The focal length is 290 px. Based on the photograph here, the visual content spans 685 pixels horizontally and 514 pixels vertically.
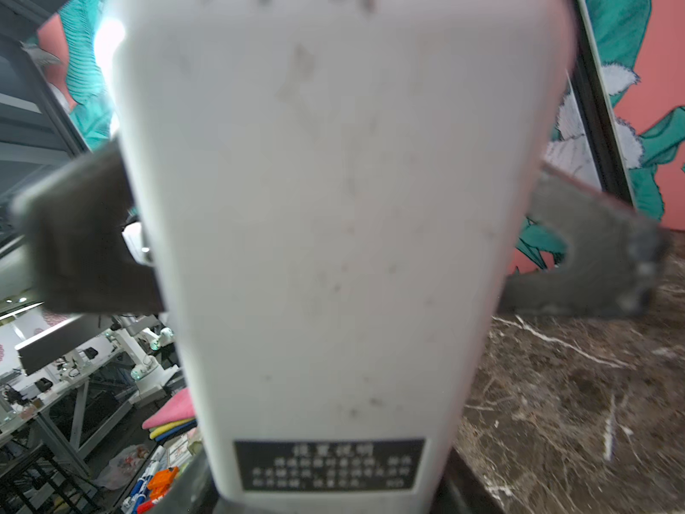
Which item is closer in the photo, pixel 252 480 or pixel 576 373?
pixel 252 480

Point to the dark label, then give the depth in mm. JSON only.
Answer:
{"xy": [329, 465], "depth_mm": 60}

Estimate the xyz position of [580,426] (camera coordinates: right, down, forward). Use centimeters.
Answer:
(27.7, 18.6, 34.9)

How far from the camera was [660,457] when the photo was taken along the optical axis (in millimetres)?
293

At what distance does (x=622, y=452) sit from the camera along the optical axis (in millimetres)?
309

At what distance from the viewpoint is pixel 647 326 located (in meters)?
0.428

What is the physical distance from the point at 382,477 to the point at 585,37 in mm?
841

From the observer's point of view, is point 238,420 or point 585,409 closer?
point 238,420

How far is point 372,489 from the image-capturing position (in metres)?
0.063

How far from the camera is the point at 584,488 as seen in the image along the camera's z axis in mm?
296

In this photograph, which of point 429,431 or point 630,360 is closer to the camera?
point 429,431

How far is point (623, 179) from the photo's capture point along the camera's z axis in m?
0.657

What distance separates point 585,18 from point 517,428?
710 mm

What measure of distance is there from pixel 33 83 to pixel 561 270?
39.35 inches

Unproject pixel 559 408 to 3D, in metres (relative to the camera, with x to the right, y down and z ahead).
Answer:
(0.274, 0.181, 0.377)

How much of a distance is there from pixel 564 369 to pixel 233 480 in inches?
20.04

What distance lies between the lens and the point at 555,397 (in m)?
0.394

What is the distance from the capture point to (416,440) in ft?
0.193
